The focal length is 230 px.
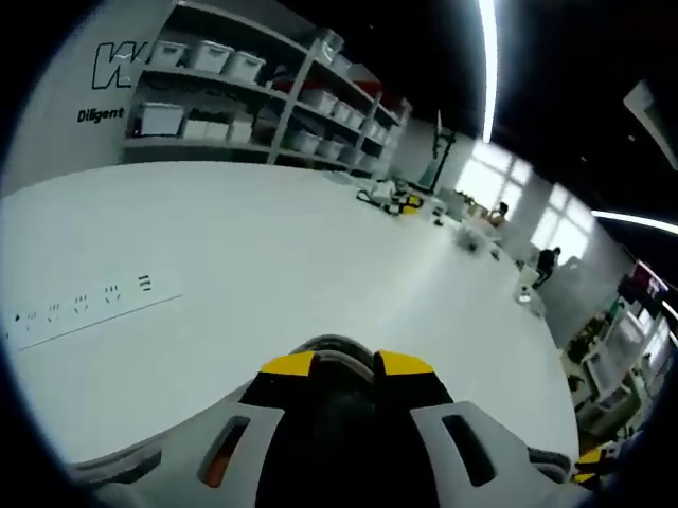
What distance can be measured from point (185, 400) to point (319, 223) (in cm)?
40.6

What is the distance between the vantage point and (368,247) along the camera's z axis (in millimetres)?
444

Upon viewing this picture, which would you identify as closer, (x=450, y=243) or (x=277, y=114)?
(x=450, y=243)

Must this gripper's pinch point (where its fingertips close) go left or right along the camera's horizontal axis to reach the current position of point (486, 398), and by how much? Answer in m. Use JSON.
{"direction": "right", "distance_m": 0.167}

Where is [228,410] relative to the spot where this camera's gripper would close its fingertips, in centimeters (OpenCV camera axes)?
(-3.7, 0.3, -6.9)

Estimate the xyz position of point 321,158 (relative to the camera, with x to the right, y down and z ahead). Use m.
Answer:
(-0.273, -1.222, 2.703)

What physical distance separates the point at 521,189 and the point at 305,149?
4925mm

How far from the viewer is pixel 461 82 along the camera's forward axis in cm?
257.3

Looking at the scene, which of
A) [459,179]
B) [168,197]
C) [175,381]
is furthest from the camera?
[459,179]

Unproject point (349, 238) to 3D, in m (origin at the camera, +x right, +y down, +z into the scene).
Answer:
(0.012, -0.030, 0.449)

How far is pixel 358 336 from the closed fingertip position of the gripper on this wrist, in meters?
0.106

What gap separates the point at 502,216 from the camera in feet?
11.485

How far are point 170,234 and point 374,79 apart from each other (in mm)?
4571

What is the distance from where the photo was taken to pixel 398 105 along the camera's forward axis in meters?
3.776

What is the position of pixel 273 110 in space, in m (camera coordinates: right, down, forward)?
(-0.858, -1.779, 2.301)

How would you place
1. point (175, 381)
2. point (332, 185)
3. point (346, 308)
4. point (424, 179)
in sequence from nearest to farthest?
point (175, 381)
point (346, 308)
point (332, 185)
point (424, 179)

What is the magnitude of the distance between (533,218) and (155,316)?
6090 mm

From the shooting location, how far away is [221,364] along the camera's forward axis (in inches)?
5.51

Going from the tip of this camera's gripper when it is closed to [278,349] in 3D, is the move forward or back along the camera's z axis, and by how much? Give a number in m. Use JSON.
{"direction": "forward", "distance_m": 0.050}

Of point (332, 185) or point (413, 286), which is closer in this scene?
point (413, 286)

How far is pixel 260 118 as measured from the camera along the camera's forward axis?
2216 mm

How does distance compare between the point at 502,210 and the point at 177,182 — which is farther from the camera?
the point at 502,210

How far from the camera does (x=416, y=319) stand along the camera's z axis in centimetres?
28.2

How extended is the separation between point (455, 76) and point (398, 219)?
3.687m

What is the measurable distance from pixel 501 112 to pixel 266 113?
13.661 feet

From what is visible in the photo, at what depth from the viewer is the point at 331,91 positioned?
2.715 meters

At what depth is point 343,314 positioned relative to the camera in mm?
246
